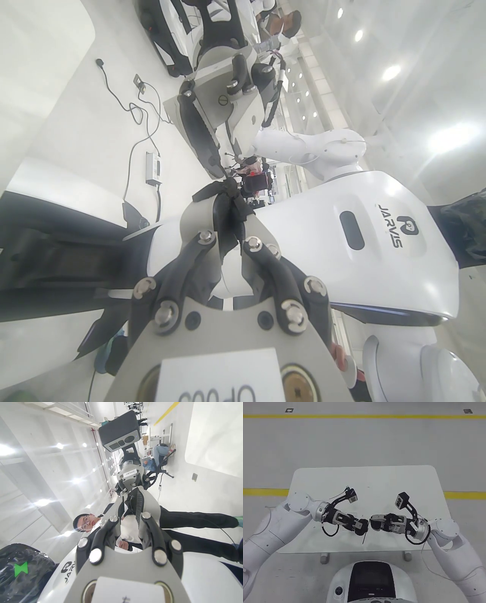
Q1. The spot at (182,191) is further than the spot at (178,241) by how much (m)? Answer in a sentence.
A1. The front-to-back separation from the spot at (178,241) back to the spot at (182,191) is 1.59 metres.

Q2. At what distance from the camera does the spot at (368,375) appear (m)? Answer in a sentence.
A2. The spot at (368,375) lies at roughly 0.31 metres from the camera.

Q3. What's the 3D distance the spot at (182,191) to the spot at (401,117) (m)? Answer in a sentence.
A3. The Euclidean distance from the spot at (182,191) to the spot at (401,117) measures 4.84 metres.

Q4. Need the closer of the spot at (151,184) and the spot at (401,117) to the camera. Answer in a sentence.
A4. Between the spot at (151,184) and the spot at (401,117), the one that comes first in depth is the spot at (151,184).

Q5. camera to the spot at (409,62) distance pls
(Unit: m) Answer in a sentence.
A5. The spot at (409,62) lies at roughly 3.27 metres from the camera.

Q6. how about the spot at (344,30), is it farther than 1.9 metres from the camera
(Y/N)
A6. Y.

